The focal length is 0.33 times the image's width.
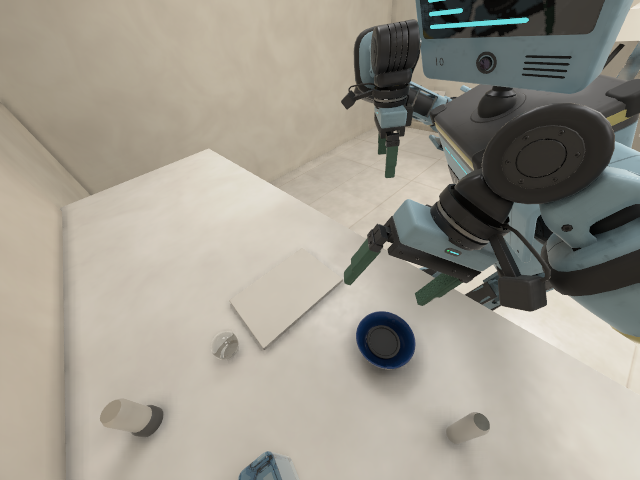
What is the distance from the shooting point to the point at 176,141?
2.125 meters

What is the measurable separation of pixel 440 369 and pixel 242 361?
417 millimetres

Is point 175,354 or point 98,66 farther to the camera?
point 98,66

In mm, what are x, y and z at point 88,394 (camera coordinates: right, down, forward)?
(-512, 341, 510)

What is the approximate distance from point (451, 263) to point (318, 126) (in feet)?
10.708

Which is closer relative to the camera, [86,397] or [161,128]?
[86,397]

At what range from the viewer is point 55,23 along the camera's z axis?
56.35 inches

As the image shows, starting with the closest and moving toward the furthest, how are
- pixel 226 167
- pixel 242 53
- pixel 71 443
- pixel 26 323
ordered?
pixel 71 443, pixel 26 323, pixel 226 167, pixel 242 53

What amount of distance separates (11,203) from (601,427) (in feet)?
5.425

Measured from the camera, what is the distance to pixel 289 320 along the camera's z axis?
560 mm

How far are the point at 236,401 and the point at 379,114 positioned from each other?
0.641m

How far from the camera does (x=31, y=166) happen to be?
1.206 metres

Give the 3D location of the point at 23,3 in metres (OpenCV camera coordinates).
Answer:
(-1.714, -1.367, 1.333)

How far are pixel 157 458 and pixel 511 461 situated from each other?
0.594 meters

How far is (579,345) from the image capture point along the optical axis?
125.4 cm

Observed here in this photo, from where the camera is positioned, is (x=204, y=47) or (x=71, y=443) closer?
(x=71, y=443)

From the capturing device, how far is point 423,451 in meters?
0.377

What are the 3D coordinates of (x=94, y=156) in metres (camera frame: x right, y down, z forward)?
(-1.772, -0.656, 1.812)

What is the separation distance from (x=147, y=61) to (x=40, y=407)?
2.286 metres

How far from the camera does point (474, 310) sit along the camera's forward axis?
53.0cm

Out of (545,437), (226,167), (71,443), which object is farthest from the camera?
(226,167)

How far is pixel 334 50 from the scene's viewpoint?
2.766 meters

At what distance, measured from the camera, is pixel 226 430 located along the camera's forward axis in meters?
0.431
